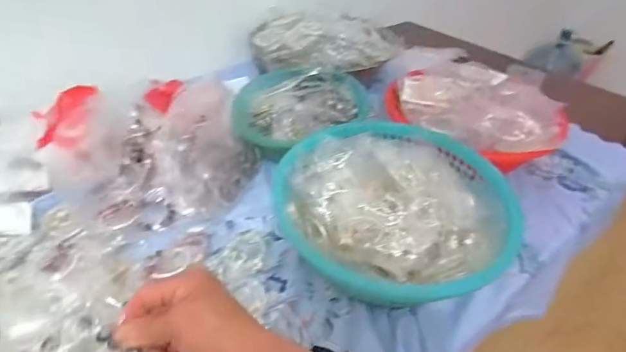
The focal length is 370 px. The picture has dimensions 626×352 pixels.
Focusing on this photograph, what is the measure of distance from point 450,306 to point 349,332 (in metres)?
0.125

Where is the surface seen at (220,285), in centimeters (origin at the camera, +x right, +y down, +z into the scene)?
(-7.2, 8.6, 28.9)

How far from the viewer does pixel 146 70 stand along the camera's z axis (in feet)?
3.592

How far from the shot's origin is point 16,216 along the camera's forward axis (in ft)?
1.718

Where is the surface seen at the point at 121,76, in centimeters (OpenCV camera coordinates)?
(-54.5, -28.2, 104.9)

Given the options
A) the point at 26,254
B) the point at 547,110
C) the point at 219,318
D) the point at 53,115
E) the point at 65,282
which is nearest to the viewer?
the point at 219,318

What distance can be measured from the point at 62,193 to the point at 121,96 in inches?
23.58

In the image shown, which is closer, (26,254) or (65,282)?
(65,282)

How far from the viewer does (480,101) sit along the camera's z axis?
612 millimetres

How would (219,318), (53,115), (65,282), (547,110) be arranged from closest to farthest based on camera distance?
(219,318), (65,282), (53,115), (547,110)

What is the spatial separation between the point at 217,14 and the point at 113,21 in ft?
1.046

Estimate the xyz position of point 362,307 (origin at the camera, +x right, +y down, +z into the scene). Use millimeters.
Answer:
(59, 158, 444)

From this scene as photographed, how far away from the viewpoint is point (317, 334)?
0.426m

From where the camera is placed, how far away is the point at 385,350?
1.309 feet

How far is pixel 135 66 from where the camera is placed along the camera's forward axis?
1073 millimetres

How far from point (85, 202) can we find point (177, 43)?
2.368 ft

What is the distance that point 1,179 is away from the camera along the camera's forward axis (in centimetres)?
57.1

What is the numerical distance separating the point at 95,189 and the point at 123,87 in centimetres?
59.3

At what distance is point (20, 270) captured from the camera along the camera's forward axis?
0.461 meters

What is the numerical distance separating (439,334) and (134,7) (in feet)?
3.631

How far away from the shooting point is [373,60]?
2.491 feet

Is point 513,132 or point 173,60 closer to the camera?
point 513,132

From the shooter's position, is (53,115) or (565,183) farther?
(565,183)
